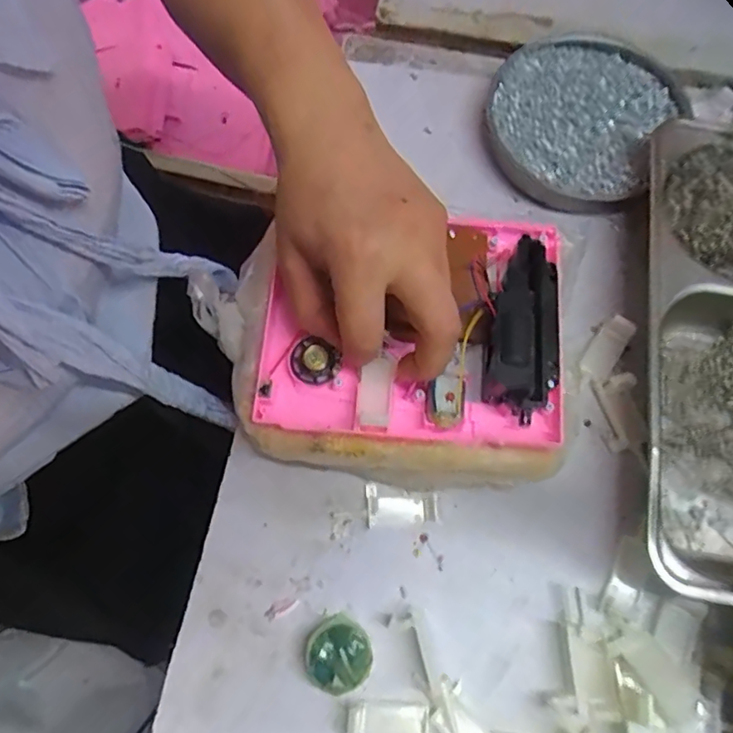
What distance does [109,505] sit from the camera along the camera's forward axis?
0.382 metres

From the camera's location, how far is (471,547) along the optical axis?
308 mm

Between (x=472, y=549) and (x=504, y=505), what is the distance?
0.031 m

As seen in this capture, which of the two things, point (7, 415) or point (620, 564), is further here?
point (620, 564)

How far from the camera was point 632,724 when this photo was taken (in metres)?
0.263

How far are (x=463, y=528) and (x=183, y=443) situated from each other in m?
0.200

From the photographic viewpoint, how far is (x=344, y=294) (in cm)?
25.9

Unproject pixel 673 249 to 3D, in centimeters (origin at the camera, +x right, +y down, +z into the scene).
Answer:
(18.6, -7.1, 33.1)

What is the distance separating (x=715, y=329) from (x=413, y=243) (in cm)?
20.4

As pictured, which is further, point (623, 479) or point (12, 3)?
point (623, 479)

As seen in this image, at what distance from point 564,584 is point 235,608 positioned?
0.586ft

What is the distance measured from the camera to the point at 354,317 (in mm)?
264

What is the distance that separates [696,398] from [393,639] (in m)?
0.219

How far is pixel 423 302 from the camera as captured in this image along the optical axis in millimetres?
254

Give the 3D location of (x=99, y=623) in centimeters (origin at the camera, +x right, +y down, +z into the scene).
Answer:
(-17.7, 17.0, 37.2)

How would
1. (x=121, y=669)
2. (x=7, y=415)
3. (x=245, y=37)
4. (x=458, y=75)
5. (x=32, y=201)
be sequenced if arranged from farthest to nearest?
(x=121, y=669) > (x=458, y=75) > (x=245, y=37) > (x=7, y=415) > (x=32, y=201)

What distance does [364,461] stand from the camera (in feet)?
0.936

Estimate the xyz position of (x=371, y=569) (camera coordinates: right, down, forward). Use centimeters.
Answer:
(0.3, 11.2, 30.6)

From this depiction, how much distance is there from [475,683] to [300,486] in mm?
137

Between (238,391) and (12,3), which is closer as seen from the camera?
(12,3)

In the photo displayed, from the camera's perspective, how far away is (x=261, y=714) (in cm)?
28.5

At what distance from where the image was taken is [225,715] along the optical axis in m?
0.285

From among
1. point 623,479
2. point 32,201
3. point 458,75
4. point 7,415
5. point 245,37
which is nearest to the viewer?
point 32,201
